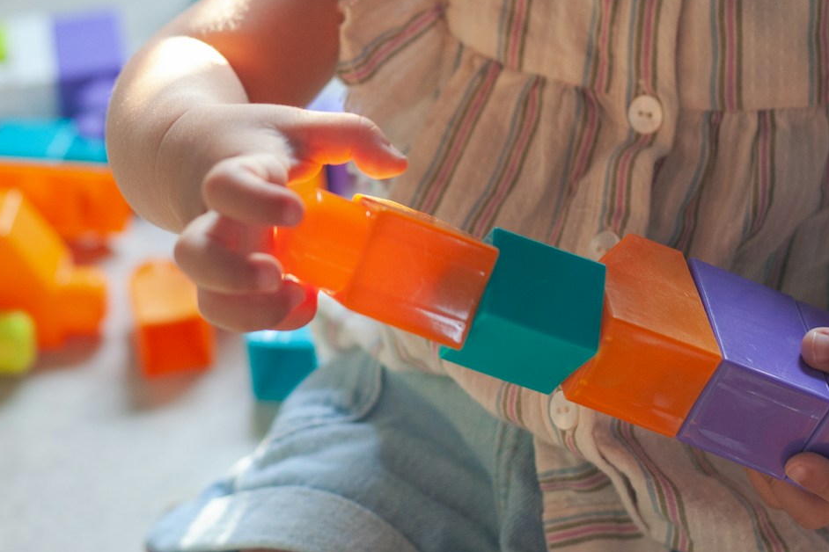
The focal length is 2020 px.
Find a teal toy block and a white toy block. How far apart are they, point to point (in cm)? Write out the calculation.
Teal toy block: at (534, 314), depth ≈ 52.6 cm
White toy block: at (21, 74), depth ≈ 99.2 cm
Difference in the image plane ≈ 28.7 cm
Depth difference = 99.2 - 52.6 = 46.6 cm
Total distance = √(difference in the image plane² + depth difference²) = √(28.7² + 46.6²) = 54.7 cm
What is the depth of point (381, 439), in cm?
69.0
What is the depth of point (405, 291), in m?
0.532
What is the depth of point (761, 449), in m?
0.567
